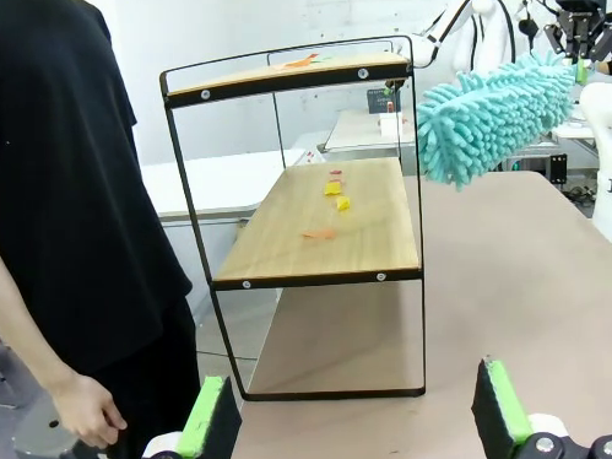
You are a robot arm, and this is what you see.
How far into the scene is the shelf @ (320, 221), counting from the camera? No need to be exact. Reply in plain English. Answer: From where the picture was taken, the shelf @ (320, 221) is about 20in away.
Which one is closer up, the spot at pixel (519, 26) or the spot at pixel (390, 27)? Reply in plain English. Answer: Of the spot at pixel (390, 27) and the spot at pixel (519, 26), the one nearer the lens is the spot at pixel (519, 26).
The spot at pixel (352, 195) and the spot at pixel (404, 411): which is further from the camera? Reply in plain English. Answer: Ranking the spot at pixel (352, 195) and the spot at pixel (404, 411) by depth, the farther comes out as the spot at pixel (352, 195).
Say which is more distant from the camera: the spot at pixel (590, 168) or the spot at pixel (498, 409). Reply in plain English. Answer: Of the spot at pixel (590, 168) and the spot at pixel (498, 409), the one farther from the camera is the spot at pixel (590, 168).
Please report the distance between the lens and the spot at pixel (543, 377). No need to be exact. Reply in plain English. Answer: The spot at pixel (543, 377) has a depth from the camera of 17in.
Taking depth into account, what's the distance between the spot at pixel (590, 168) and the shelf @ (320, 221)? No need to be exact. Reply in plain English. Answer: Between the spot at pixel (590, 168) and the shelf @ (320, 221), the distance is 148in.
